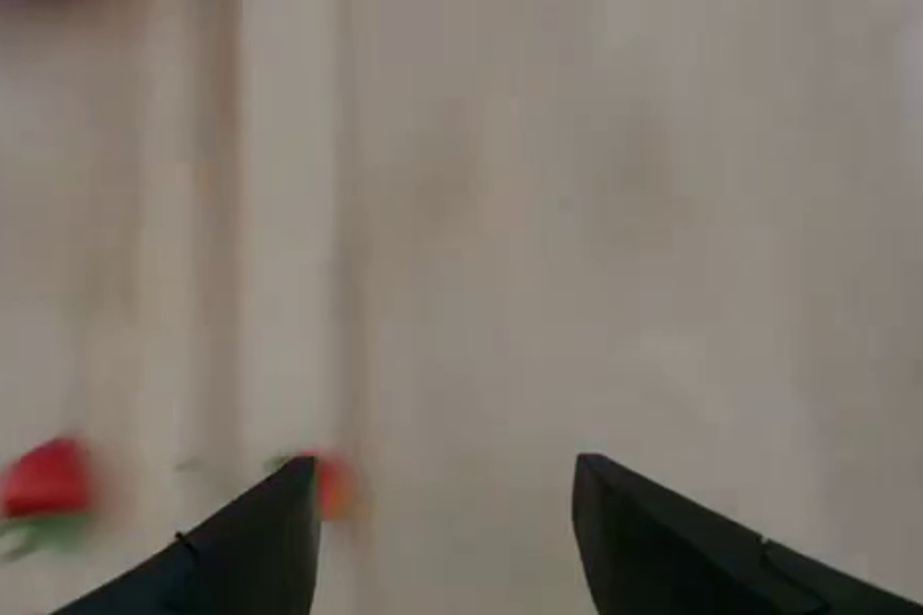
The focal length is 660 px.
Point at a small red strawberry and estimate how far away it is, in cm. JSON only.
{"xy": [41, 487], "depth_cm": 25.5}
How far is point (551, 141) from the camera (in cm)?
24.0
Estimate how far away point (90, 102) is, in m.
0.30
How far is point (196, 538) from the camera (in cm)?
7.4
